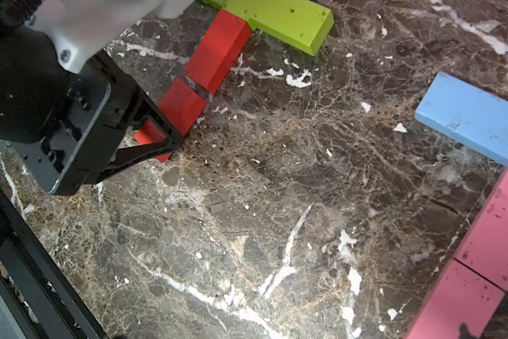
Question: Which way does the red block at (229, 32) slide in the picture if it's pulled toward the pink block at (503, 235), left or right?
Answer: Right

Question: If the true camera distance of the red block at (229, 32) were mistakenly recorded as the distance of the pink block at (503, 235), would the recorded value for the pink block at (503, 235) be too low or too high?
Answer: Too high

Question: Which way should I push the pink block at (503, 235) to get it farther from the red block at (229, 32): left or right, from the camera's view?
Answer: Right

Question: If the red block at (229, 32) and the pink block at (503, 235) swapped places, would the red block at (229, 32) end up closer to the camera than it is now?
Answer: Yes

